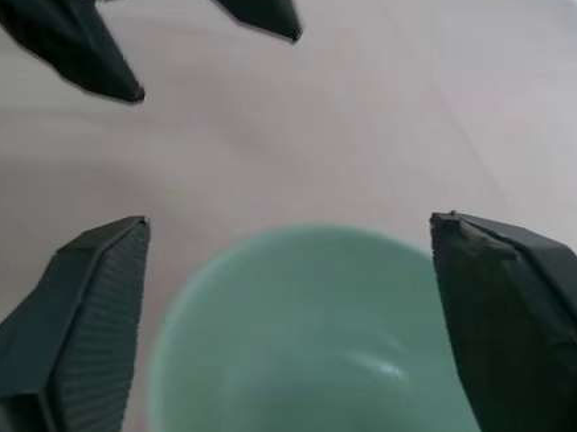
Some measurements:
Could you tell me how far apart the point at (49, 354) and the point at (510, 246) really are?
Answer: about 2.5 in
I want to know how far the point at (49, 354) is from the camera.
Answer: about 2.3 in
the depth at the point at (510, 246)?
Answer: about 3.2 in
Work out how much farther the point at (80, 29) lies from the camera than the point at (490, 293) does.
Answer: about 2.5 in
From where this photo was taken, how far away is the point at (126, 362)?
Answer: about 3.3 in
